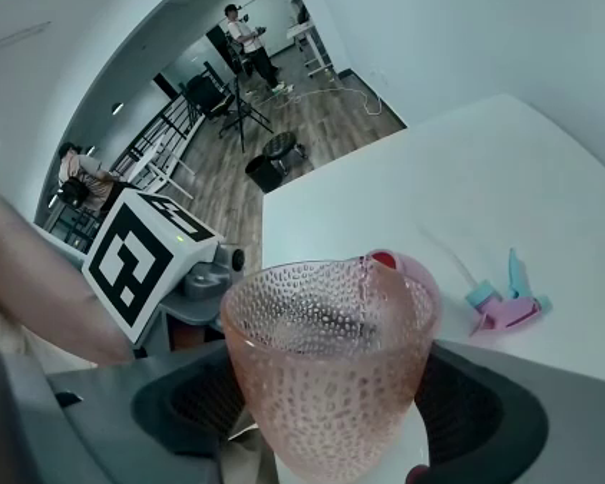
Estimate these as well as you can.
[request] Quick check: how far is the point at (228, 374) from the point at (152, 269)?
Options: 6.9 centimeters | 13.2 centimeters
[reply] 6.9 centimeters
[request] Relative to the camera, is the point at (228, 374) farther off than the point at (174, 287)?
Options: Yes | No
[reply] No
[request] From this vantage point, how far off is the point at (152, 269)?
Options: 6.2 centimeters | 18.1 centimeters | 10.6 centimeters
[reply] 10.6 centimeters
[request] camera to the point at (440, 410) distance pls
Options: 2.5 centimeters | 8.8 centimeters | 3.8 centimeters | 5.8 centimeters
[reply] 5.8 centimeters
